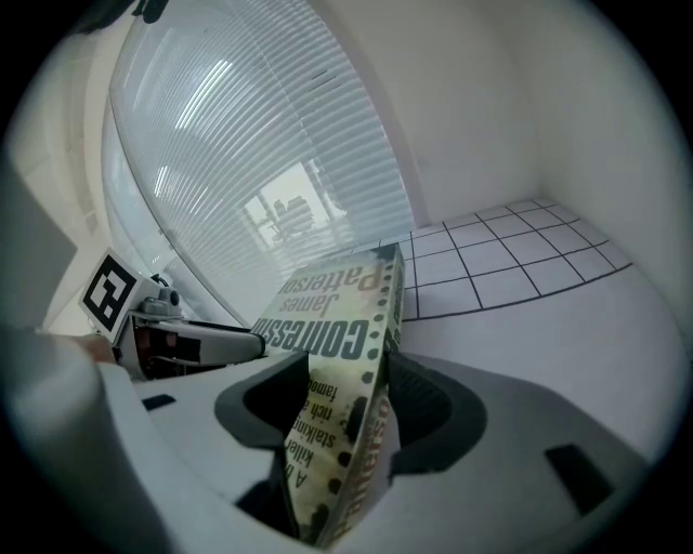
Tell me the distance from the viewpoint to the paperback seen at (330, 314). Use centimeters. 11.9 centimeters.
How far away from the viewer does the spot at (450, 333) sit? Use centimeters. 13.8 centimeters.
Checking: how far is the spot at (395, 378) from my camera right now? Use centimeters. Roughly 7.6 centimeters.
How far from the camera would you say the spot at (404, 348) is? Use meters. About 0.151 meters from the camera.
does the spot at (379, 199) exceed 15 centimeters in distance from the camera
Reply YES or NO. YES.
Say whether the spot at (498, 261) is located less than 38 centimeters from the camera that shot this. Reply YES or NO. YES.
